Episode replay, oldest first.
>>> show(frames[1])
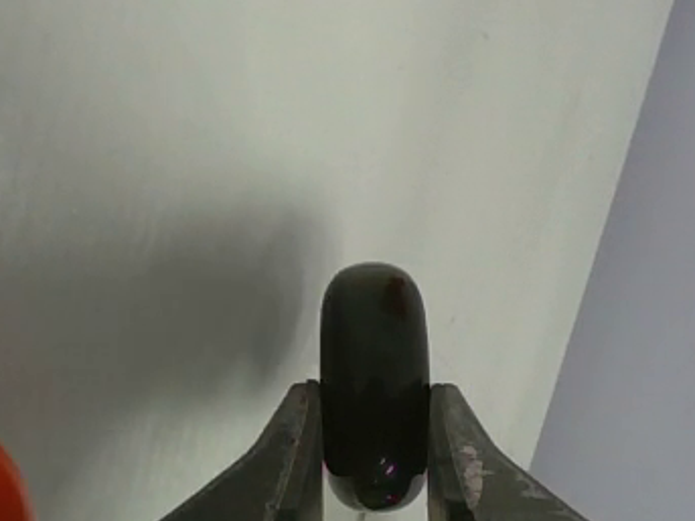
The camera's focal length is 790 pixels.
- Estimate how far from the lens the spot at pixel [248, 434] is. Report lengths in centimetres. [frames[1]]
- 17.1 cm from the camera.
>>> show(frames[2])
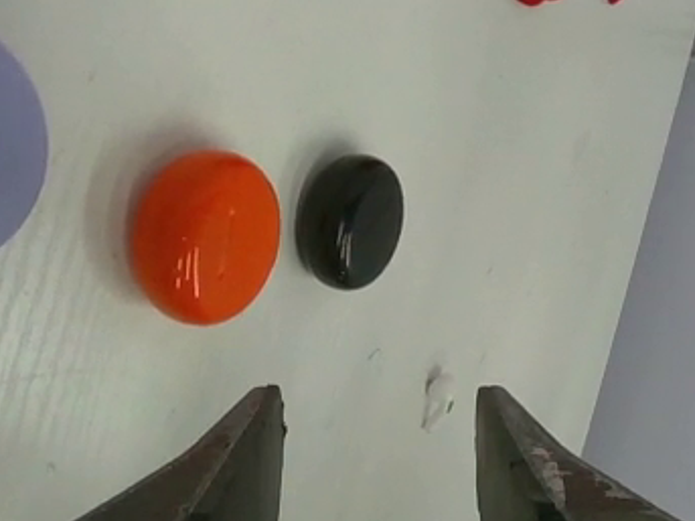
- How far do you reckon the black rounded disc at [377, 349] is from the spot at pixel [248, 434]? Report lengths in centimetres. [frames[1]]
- Approximately 4.8 cm.
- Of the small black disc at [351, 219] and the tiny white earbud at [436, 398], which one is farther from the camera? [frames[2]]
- The tiny white earbud is further away.
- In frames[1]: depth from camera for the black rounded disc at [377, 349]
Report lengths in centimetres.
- Somewhere near 13.7 cm.
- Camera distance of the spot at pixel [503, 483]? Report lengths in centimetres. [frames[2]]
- 10.7 cm or so.
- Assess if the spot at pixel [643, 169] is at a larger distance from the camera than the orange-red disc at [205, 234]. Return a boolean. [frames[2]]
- true
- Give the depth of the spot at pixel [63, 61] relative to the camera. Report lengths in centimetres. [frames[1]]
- Approximately 9.8 cm.
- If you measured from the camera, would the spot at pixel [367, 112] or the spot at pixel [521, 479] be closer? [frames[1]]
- the spot at pixel [521, 479]
